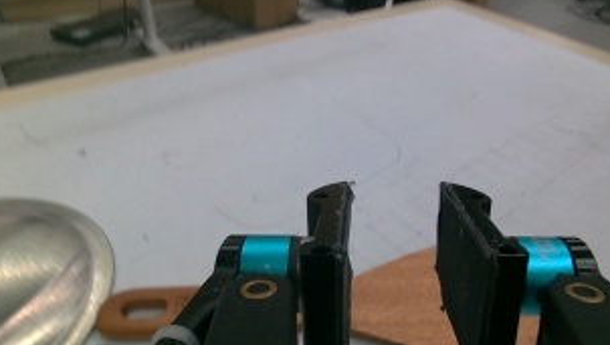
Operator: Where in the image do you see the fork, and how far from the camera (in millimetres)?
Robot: I'd need a view that shows the fork, and this one doesn't.
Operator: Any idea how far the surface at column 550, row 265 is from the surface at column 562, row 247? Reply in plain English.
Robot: It's about 6 mm.
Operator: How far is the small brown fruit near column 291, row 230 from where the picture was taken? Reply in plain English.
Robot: The camera can't see the small brown fruit from here.
